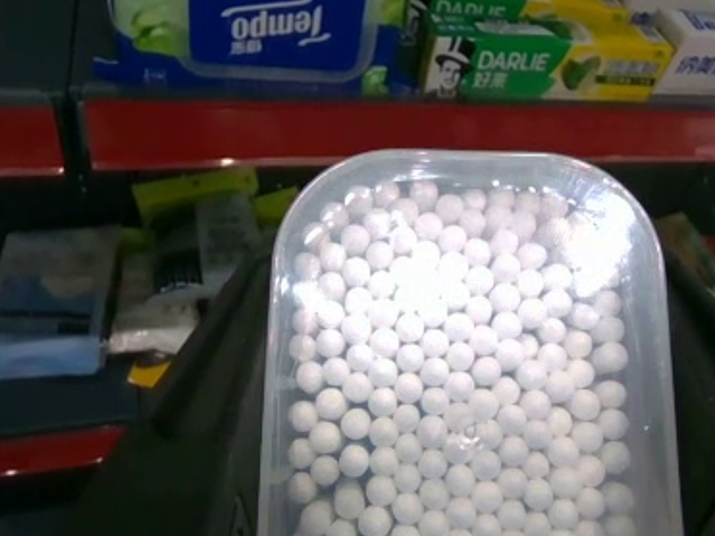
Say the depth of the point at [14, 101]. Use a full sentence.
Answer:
From where the picture was taken, the point at [14, 101] is about 0.366 m away.
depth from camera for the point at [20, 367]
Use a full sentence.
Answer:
Measured from the camera, the point at [20, 367] is 0.681 m away.
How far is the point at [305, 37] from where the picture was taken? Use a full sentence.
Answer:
The point at [305, 37] appears at a camera distance of 0.365 m.
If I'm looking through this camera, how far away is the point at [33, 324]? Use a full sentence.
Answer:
The camera sees the point at [33, 324] at a depth of 0.690 m.
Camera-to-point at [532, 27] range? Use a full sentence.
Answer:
Looking through the camera, the point at [532, 27] is about 0.422 m away.
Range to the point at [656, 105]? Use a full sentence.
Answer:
Seen from the camera, the point at [656, 105] lies at a depth of 0.468 m.
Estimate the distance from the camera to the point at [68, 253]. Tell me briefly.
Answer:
The depth of the point at [68, 253] is 0.757 m.
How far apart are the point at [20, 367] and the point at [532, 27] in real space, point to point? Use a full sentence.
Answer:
The point at [532, 27] lies at a distance from the point at [20, 367] of about 0.598 m.
